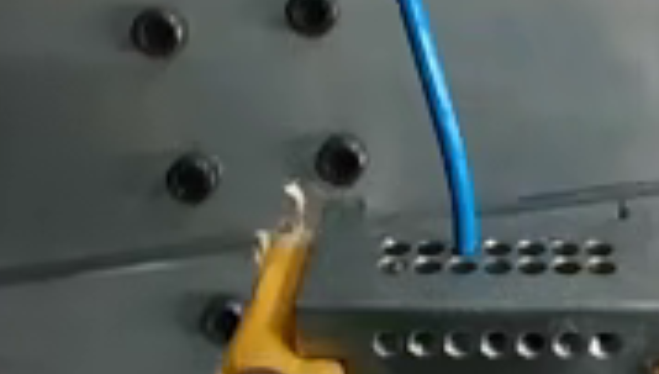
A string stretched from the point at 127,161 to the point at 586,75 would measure 9.4 centimeters.
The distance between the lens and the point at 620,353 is 10.8 centimeters.
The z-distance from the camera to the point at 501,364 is 10.9 centimeters.
